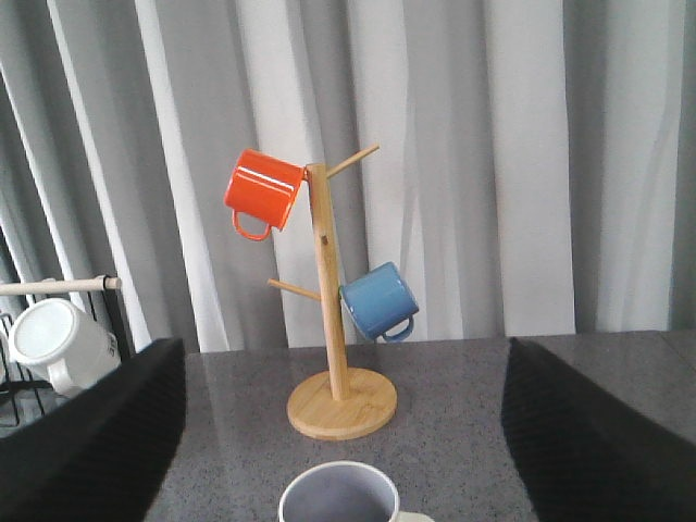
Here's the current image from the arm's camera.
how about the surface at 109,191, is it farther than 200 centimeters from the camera No.
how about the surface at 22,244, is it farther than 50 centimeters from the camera Yes.
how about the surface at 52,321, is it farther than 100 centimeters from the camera No.
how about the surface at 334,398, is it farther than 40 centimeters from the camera Yes.
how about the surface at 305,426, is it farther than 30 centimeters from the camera Yes.
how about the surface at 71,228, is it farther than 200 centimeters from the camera No.
